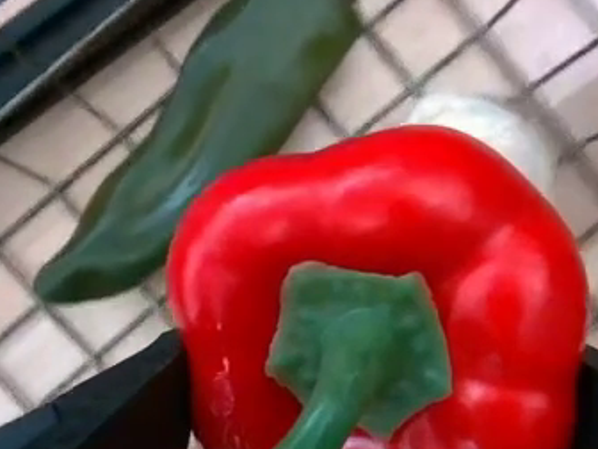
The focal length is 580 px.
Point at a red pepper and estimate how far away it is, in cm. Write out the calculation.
Pixel: (378, 277)
Opposite edges: (193, 386), (586, 292)
Size in the image = √((586 − 193)² + (386 − 292)²) = 404 px
True size ≈ 6.4 cm
Distance = focal length × true size / size in the image = 580 × 6.4 / 404 = 9.2 cm
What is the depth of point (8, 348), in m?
0.20
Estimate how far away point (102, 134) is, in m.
0.19
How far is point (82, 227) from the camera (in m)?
0.17
